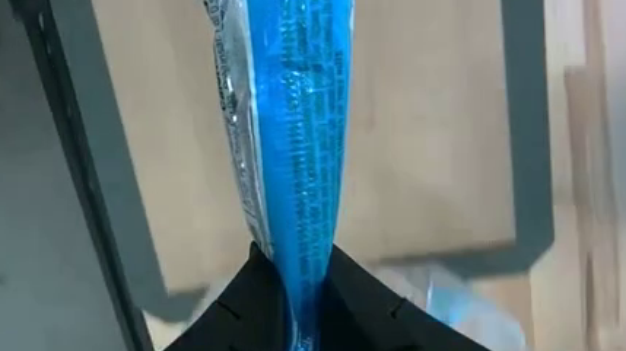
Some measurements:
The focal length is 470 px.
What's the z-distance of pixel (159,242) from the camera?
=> It's roughly 32.5 cm from the lens.
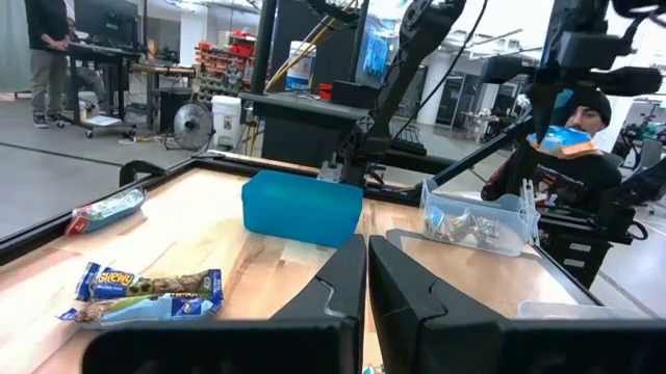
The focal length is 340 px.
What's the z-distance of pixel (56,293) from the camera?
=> It's roughly 35.2 cm from the lens.
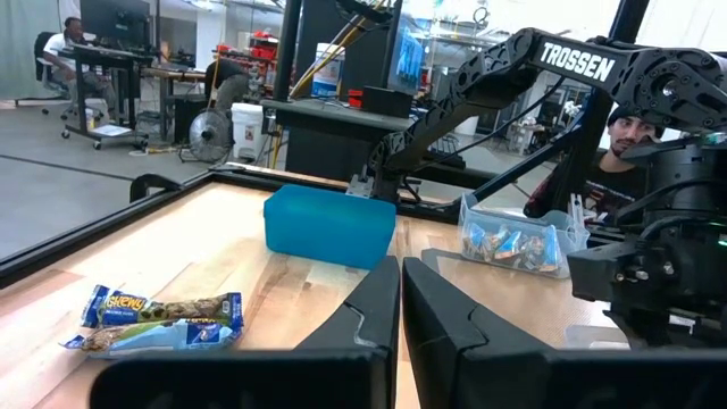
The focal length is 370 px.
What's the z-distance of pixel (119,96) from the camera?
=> It's roughly 361.0 cm from the lens.
